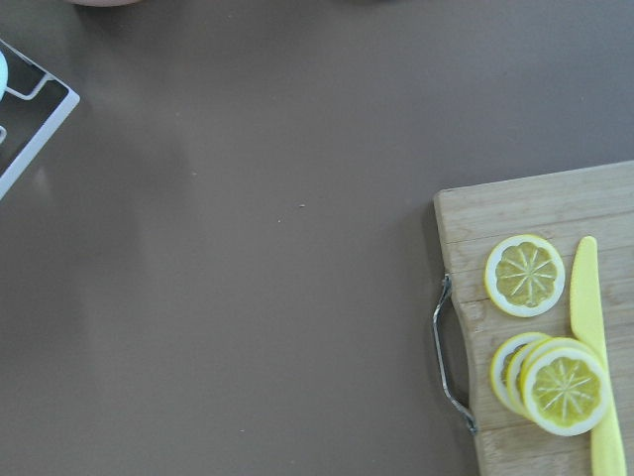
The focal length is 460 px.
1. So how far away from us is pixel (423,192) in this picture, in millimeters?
365
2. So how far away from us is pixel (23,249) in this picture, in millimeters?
364
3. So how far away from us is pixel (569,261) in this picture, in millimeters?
339
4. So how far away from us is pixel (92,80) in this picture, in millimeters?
382
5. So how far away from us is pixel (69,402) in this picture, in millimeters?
348
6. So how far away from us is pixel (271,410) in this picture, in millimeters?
345
